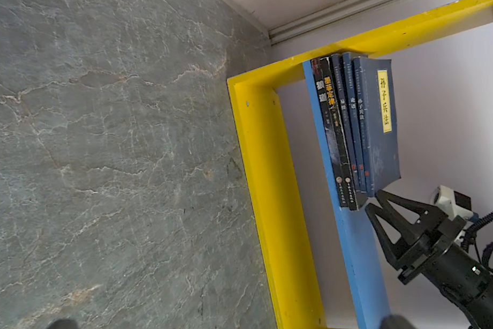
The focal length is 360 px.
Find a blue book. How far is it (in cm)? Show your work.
Position in the image: (346, 57)
Edge pixels: (346, 52), (361, 192)
Span in pixels = √((361 - 346)² + (192 - 52)²) = 141 px
True span ≈ 18.2 cm
Distance = focal length × true span / span in pixels = 360 × 18.2 / 141 = 46.5 cm
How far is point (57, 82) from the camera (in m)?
0.331
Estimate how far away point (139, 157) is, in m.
0.403
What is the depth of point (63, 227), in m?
0.310
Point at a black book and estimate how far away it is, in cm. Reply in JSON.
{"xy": [339, 154], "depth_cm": 51.2}
